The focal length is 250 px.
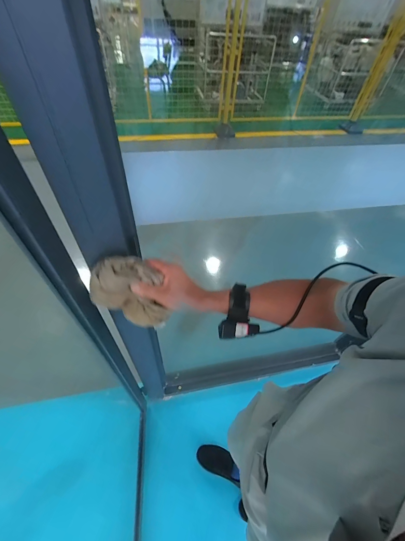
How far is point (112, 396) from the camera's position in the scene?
4.220 feet

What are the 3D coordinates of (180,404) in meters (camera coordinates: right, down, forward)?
(-0.115, 0.687, 1.277)

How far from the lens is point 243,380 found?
4.598ft

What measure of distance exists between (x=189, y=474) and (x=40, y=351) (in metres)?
1.679

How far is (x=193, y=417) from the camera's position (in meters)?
1.259

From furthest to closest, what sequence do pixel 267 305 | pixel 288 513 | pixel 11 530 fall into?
pixel 11 530 → pixel 267 305 → pixel 288 513

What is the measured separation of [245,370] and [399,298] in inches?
49.87

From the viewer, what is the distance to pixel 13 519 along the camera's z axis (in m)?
1.042

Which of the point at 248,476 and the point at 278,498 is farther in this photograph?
the point at 248,476

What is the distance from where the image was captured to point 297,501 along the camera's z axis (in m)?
0.301

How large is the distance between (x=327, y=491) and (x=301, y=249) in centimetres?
52.2

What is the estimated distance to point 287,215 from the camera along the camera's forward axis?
568mm

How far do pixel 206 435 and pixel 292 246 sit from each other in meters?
1.065

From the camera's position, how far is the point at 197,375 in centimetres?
134.4

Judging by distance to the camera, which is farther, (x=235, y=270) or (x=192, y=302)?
(x=235, y=270)

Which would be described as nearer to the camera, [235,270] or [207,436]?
[235,270]

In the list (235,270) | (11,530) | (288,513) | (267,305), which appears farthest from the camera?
(11,530)

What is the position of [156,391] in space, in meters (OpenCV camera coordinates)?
(-0.237, 0.618, 1.275)

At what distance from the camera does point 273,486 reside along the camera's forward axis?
35.2 cm

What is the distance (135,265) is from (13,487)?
1463 mm

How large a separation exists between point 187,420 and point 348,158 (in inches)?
50.75

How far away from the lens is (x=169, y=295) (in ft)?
1.409

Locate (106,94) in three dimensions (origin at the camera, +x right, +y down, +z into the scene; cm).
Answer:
(-11.7, -21.4, 30.2)
